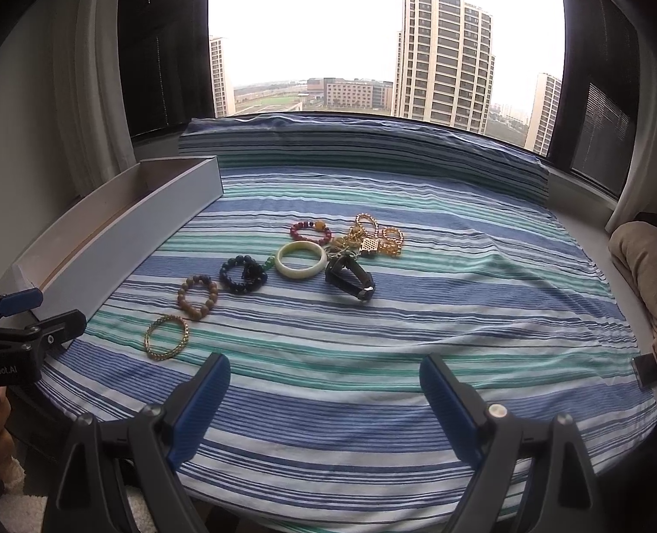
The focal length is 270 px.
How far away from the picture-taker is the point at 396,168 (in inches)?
27.69

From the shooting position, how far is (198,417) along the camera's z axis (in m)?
0.075

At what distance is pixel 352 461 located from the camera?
19.7 cm

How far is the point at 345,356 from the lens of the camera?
0.935ft

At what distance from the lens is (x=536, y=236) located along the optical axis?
0.498m

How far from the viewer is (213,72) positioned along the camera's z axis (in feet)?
2.295

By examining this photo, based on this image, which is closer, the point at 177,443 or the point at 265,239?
the point at 177,443

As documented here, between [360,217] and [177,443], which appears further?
[360,217]

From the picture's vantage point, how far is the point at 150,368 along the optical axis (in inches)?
10.04

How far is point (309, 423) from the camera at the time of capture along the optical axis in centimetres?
22.7

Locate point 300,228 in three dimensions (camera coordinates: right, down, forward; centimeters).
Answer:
(-5.1, -6.9, 47.9)

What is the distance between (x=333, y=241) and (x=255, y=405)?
0.942 feet

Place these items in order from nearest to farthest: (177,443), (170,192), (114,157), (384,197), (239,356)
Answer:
1. (177,443)
2. (239,356)
3. (170,192)
4. (384,197)
5. (114,157)

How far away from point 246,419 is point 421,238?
0.403 metres

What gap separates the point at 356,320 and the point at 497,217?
47.6 centimetres

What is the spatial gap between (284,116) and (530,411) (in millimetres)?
884

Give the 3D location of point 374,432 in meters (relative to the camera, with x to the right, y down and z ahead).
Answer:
(0.045, 0.160, 0.220)

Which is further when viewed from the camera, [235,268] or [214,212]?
[214,212]

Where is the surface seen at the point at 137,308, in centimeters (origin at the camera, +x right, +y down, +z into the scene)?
(-29.0, 6.1, 32.5)

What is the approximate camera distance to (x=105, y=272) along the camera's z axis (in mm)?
325

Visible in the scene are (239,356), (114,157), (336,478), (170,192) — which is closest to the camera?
(336,478)

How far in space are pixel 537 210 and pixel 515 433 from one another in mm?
834

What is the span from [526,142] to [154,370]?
3.962 feet
